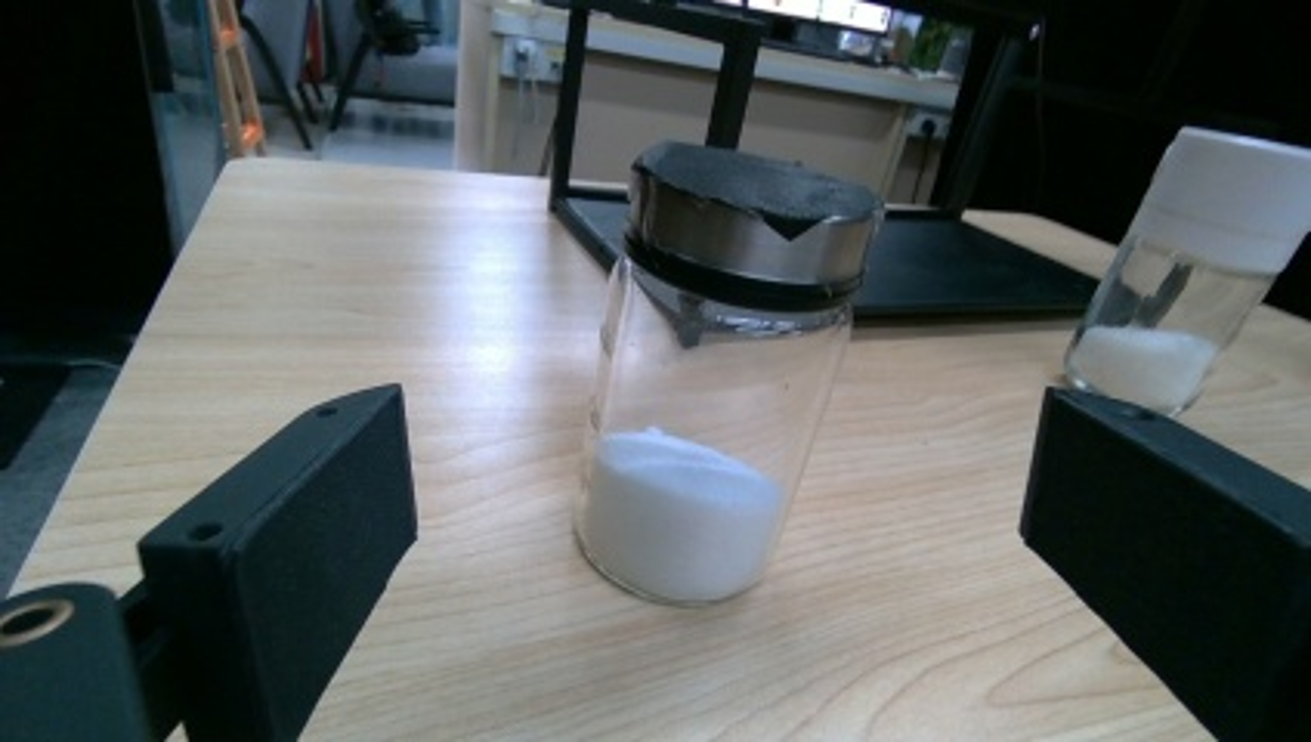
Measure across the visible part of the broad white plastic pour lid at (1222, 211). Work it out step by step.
True size ≈ 5.1 cm
Edge pixels: (1211, 265), (1239, 138)
Size in pixels = √((1239 − 1211)² + (265 − 138)²) = 130 px
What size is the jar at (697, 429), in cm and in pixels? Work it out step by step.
True size ≈ 11.3 cm
Edge pixels: (655, 599), (766, 158)
Size in pixels = √((766 − 655)² + (599 − 158)²) = 455 px
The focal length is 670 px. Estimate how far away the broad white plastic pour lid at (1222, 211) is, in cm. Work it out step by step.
Distance = focal length × true size ÷ size in pixels = 670 × 5.1 ÷ 130 = 26.3 cm
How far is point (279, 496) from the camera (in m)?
0.065
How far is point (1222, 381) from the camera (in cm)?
39.3
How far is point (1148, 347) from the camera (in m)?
0.308
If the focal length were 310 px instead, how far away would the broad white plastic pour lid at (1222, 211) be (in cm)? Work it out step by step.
Distance = focal length × true size ÷ size in pixels = 310 × 5.1 ÷ 130 = 12.2 cm
